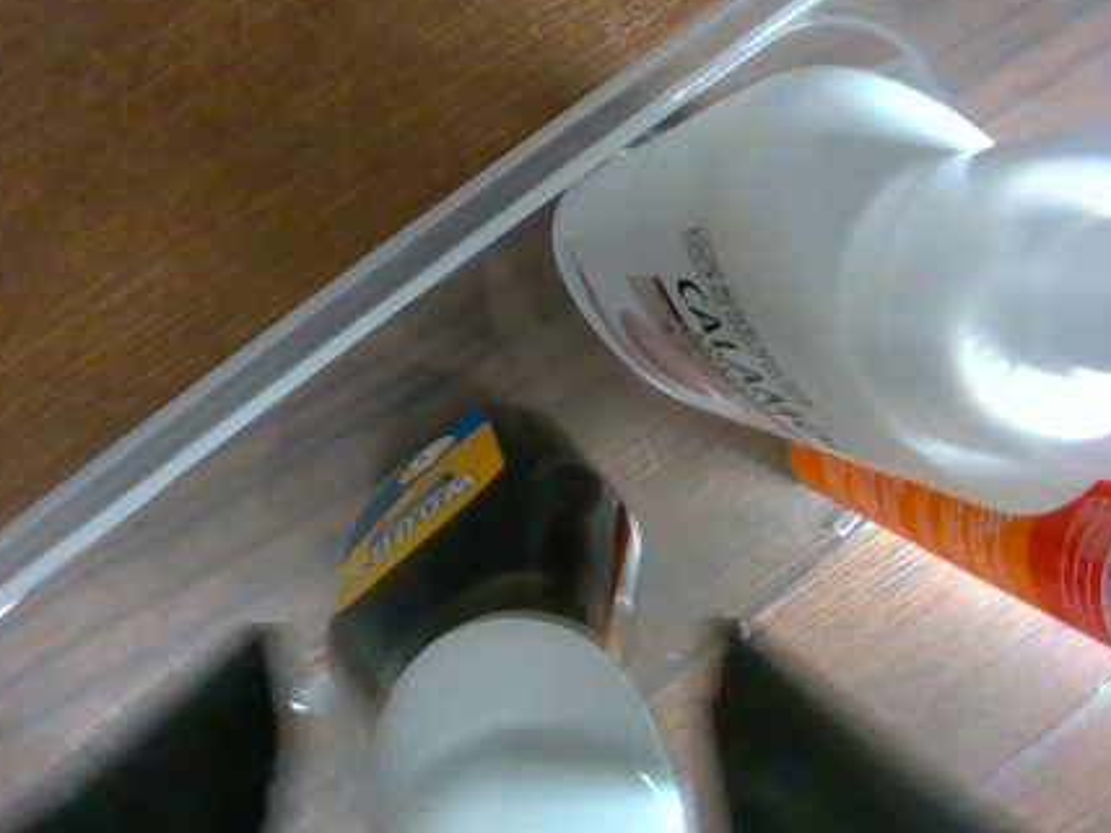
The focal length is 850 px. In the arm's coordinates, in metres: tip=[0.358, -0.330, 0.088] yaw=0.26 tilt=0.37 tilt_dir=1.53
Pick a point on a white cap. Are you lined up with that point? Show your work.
White cap: pixel (515, 738)
Going straight down, the gripper lands at: (494, 665)
Error right in the image ≈ 0.000 m
Error up in the image ≈ 0.002 m
Image right, in the arm's axes = (cos(yaw), sin(yaw)) = (cos(0.26), sin(0.26)) = (0.966, 0.257)
Image up, in the arm's axes = (-sin(yaw), cos(yaw)) = (-0.257, 0.966)
Move = error right × image right + error up × image up = 0.000 × (0.966, 0.257) + 0.002 × (-0.257, 0.966) = (-0.001, 0.002) m
Goal = tip + move = (0.358, -0.330) + (-0.001, 0.002) = (0.357, -0.328) m
Distance to move = √((-0.001)² + 0.002²) = 0.002 m
Lined up (within 0.02 m)? 0.002 < 0.02, so yes
